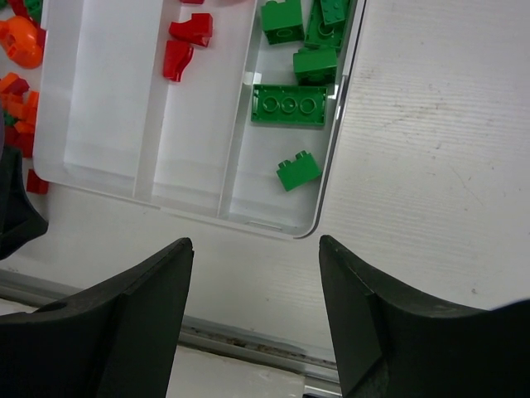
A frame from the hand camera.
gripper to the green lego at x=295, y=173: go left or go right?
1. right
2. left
1
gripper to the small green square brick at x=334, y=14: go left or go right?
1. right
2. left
1
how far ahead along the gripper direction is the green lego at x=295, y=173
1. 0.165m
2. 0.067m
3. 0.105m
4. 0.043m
3
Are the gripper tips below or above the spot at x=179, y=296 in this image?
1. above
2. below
1
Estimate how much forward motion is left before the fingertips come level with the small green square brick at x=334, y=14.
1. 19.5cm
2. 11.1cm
1
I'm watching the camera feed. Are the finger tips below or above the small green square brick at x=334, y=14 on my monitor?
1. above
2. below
2
